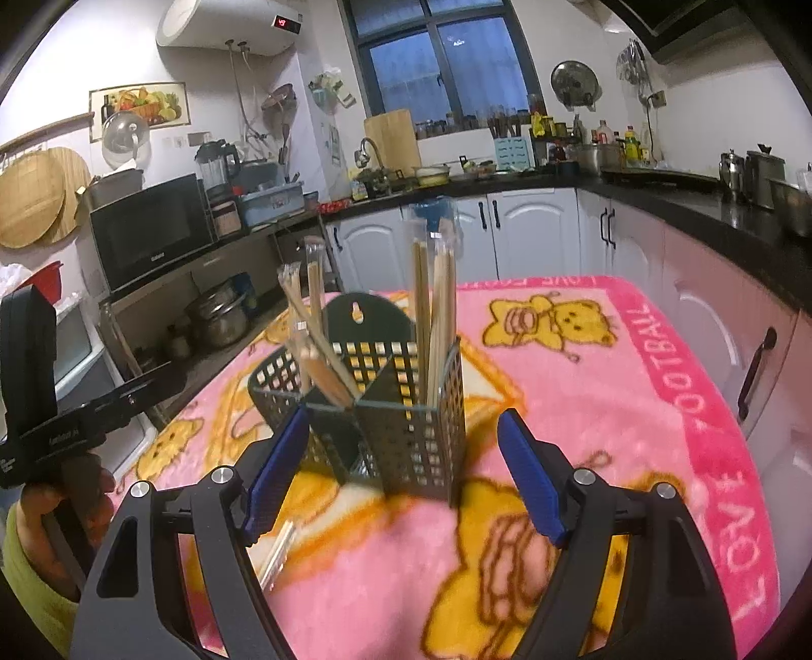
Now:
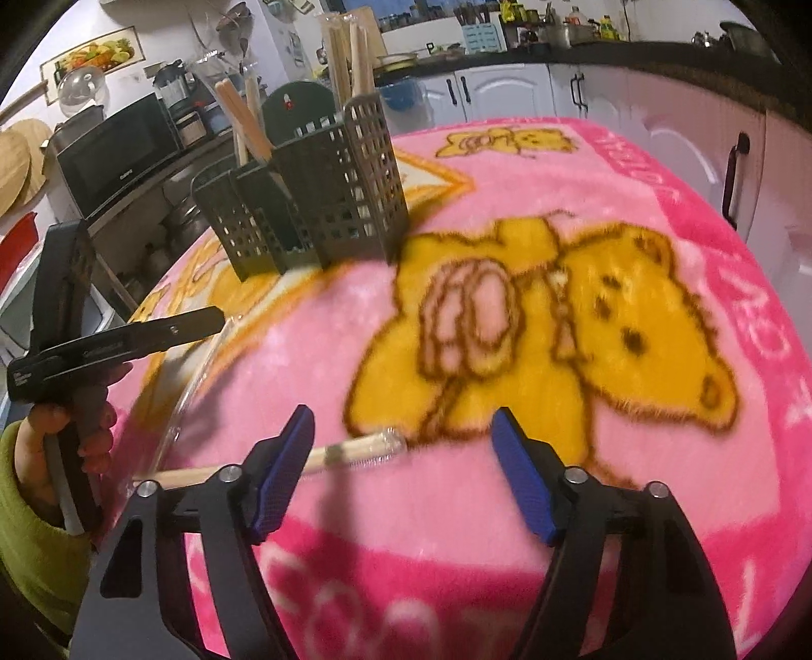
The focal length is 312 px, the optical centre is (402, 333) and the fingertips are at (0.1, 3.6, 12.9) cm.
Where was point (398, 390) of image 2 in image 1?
[462, 629]
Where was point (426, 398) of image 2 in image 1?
[484, 637]
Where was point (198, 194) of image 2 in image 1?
[255, 393]
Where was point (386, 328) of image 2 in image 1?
[452, 578]
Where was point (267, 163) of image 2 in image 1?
[343, 408]
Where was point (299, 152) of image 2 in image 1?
[381, 415]
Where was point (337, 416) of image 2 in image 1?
[416, 645]
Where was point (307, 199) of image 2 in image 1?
[382, 449]
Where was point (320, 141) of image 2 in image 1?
[407, 415]
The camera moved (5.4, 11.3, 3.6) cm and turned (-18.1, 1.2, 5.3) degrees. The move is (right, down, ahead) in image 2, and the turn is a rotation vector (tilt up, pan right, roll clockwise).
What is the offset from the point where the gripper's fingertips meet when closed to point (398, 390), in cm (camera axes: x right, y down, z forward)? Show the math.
Match in image 1: (462, 629)
Lens distortion: too large to triangulate
Depth by eye ≈ 14.8 cm
Right of the camera = (x - centre x) · depth / focal length = (398 - 402) · 14.8 / 312 = -0.2 cm
Down from the camera = (y - centre y) · depth / focal length = (390 - 333) · 14.8 / 312 = 2.7 cm
From the fingertips = (right, down, depth) - fingertips = (-0.2, 2.7, 14.8) - (0.1, 3.6, 12.9) = (-0.3, -0.9, 1.9) cm
Between the fingers? no
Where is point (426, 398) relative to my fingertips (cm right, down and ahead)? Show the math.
Match in image 1: (484, 637)
Lens distortion: too large to triangulate
Depth by eye ≈ 14.0 cm
Right of the camera = (x - centre x) · depth / focal length = (426 - 402) · 14.0 / 312 = 1.1 cm
Down from the camera = (y - centre y) · depth / focal length = (398 - 333) · 14.0 / 312 = 2.9 cm
From the fingertips = (right, down, depth) - fingertips = (1.1, 2.9, 14.0) - (0.1, 3.6, 12.9) = (1.0, -0.7, 1.1) cm
Between the fingers? maybe
